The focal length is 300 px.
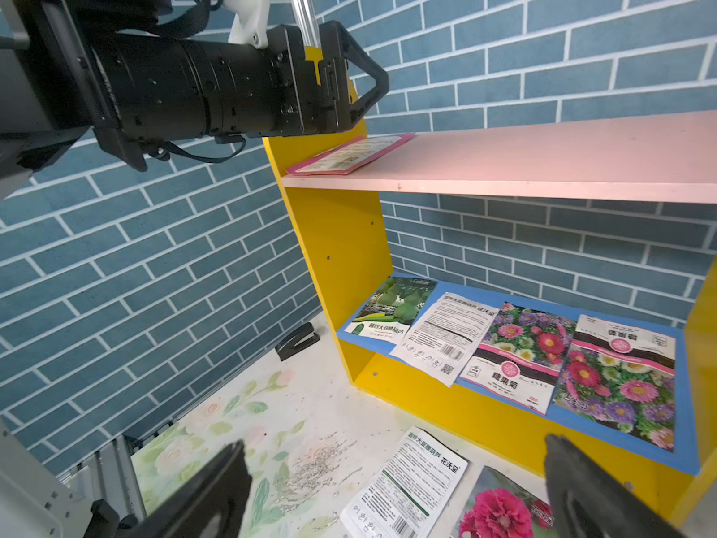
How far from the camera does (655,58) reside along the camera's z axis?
0.356 meters

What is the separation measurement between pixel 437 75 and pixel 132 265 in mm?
684

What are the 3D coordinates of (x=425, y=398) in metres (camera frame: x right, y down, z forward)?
(0.128, 0.228, 0.553)

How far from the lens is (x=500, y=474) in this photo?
0.426 meters

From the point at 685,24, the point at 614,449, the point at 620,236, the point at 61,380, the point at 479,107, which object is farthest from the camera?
the point at 61,380

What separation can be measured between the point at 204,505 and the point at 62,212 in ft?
2.208

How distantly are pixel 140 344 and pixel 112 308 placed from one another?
0.090m

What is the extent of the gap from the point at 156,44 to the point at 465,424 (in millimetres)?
563

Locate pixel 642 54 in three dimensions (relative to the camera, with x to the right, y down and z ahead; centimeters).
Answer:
(36.7, -25.8, 36.2)

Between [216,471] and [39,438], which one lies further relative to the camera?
[39,438]

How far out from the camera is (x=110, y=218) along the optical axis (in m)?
0.600

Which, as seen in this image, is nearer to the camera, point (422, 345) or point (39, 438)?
point (422, 345)

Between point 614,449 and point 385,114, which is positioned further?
point 385,114

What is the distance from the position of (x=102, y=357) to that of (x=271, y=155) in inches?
21.30

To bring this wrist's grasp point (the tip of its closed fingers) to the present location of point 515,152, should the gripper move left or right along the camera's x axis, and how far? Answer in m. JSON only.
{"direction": "right", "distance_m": 0.156}

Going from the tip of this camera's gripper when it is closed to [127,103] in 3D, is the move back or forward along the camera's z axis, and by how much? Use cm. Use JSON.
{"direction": "forward", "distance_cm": 9.4}

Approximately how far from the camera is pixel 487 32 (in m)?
0.480

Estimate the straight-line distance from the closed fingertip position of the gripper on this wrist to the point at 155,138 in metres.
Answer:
0.220

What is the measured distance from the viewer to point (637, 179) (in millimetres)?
196

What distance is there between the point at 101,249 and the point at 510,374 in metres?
0.726

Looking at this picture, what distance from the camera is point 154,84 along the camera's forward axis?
0.632ft

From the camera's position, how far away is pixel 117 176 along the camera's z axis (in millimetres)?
593

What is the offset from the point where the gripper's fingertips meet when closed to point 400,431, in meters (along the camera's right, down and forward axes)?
(0.068, 0.216, 0.432)

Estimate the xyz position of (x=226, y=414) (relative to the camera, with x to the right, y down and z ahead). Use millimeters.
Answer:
(-276, 288, 662)

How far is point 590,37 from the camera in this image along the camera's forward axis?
0.391 metres

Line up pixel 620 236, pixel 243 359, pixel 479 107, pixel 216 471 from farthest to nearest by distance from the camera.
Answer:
pixel 243 359, pixel 479 107, pixel 620 236, pixel 216 471

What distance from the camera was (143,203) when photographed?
0.626 meters
